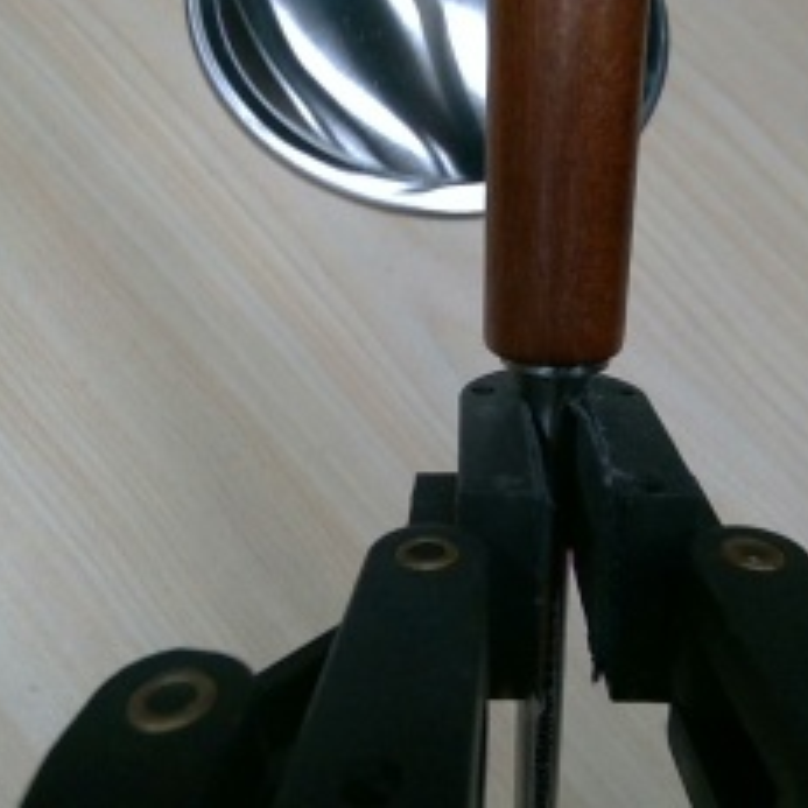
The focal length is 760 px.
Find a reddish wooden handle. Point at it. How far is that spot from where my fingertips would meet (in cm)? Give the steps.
Where the fingertips would meet: at (541, 432), depth ≈ 11.2 cm
Reddish wooden handle: at (568, 12), depth ≈ 7.9 cm
Forward = object depth − fingertip depth = 7.9 − 11.2 = -3.3 cm
Right of the fingertips ≈ 0.0 cm
Down from the fingertips ≈ -4.6 cm
Distance = √(forward² + right² + down²) = √((-3.3)² + 0.0² + (-4.6)²) = 5.7 cm
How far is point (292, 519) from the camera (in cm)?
18.7
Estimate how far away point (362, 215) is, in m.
0.21
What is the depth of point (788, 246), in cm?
23.3
